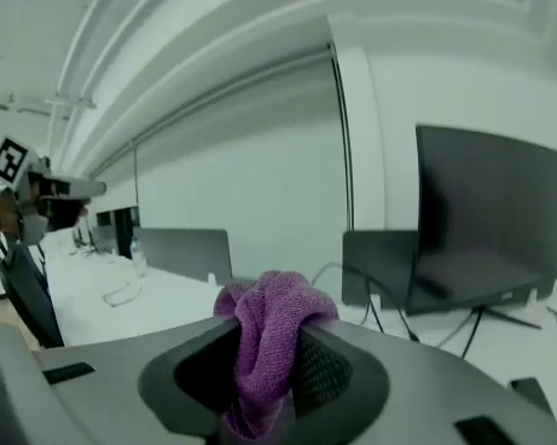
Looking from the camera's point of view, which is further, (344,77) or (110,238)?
(110,238)

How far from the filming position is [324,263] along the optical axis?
2.751 feet

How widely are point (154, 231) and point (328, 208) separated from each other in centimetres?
93.1

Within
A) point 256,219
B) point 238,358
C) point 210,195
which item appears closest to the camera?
point 238,358

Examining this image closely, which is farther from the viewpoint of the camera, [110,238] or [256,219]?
[110,238]

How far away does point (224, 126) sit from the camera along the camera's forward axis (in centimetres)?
95.1

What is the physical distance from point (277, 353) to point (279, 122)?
930 mm

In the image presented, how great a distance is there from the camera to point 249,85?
0.840 metres

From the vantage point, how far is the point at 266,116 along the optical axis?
33.30 inches

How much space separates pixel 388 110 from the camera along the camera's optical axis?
481mm

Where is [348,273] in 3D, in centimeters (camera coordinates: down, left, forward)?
(15.5, -21.2, 52.7)

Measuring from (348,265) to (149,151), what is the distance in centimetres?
166.8

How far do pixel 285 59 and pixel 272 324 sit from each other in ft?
3.536

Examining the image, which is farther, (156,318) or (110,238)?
(110,238)

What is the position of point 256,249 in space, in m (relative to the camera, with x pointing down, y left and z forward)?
(0.148, 0.117, 0.973)

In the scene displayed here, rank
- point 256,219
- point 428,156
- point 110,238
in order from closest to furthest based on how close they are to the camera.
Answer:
point 428,156 → point 256,219 → point 110,238

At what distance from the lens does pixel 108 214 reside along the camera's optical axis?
189.7cm

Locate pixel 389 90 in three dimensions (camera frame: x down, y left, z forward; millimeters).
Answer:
(-424, -366, 466)

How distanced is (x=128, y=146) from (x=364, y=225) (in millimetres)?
2021

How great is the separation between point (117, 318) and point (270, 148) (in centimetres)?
96.3

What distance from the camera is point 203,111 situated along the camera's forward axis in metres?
0.995

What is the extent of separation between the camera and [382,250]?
48.0 centimetres

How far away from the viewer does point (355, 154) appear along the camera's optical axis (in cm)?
52.7
